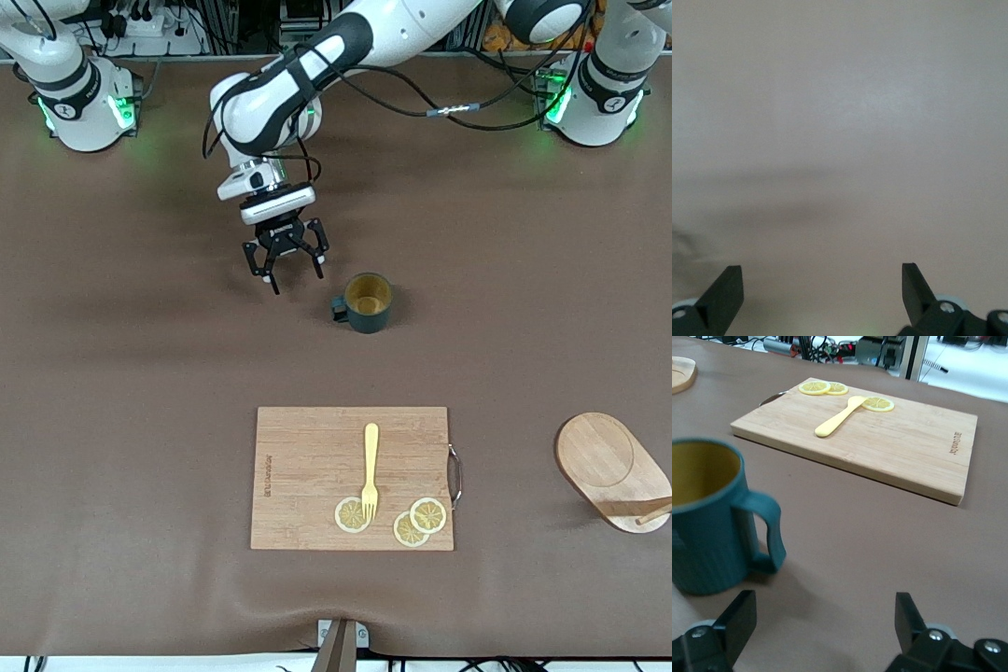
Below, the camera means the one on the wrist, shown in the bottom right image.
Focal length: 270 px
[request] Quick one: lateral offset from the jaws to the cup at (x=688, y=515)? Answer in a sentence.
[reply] I need to move sideways to line up with the cup at (x=688, y=515), and the move is 7.7 centimeters left.
